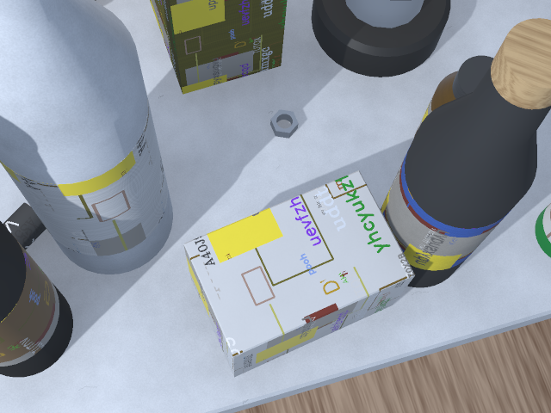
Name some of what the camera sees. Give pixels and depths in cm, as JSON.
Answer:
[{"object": "bottle", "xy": [473, 159], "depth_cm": 35.4}, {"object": "nut", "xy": [284, 116], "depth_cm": 53.9}, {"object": "box", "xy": [297, 272], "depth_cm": 43.3}]

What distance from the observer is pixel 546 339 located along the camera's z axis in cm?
113.1

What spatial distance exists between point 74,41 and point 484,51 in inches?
13.82

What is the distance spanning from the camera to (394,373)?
1105 millimetres

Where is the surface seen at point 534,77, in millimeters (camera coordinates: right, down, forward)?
(95, -47, 297)

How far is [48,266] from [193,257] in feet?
0.390

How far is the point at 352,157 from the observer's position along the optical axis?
0.536 metres

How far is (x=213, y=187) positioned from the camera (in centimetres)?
52.5

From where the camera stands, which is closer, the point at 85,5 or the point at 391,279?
the point at 85,5

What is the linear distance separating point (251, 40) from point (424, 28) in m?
0.115

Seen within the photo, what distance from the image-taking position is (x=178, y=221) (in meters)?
0.515

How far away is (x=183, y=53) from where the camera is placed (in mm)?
500

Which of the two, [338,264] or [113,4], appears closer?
[338,264]

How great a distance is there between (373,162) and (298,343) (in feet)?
0.448

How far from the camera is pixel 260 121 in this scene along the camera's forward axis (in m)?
0.542

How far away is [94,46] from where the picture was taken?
31.2 centimetres

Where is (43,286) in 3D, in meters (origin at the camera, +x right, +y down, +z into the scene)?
(-0.120, 0.042, 0.416)

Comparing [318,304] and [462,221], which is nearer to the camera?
[462,221]
